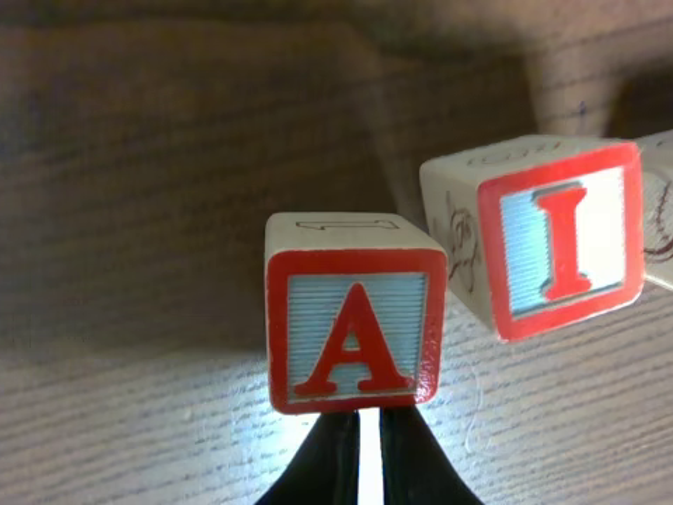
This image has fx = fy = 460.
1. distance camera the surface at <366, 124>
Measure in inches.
3.7 inches
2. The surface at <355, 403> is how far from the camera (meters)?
0.078 meters
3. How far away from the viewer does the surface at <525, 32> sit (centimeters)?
9.5 centimeters
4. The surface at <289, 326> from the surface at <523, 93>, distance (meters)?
0.072 meters
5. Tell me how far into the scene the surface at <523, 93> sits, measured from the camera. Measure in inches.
3.9 inches
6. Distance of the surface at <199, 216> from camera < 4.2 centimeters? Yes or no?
No
